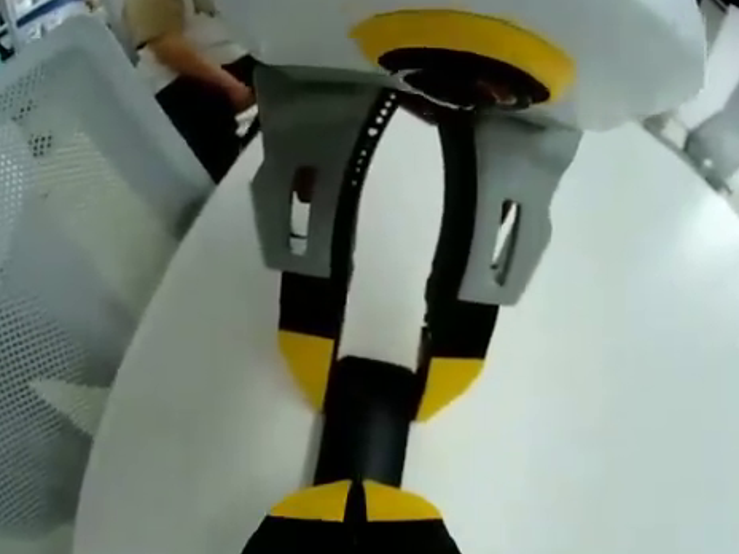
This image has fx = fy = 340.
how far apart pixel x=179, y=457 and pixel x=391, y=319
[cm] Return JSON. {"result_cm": 13.0}
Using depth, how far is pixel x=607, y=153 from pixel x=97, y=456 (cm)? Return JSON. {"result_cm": 55.2}
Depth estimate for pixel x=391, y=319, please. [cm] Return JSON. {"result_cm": 17.6}
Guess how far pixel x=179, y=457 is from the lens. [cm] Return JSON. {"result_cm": 12.5}
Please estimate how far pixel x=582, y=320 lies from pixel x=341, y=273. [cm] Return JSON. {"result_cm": 17.5}
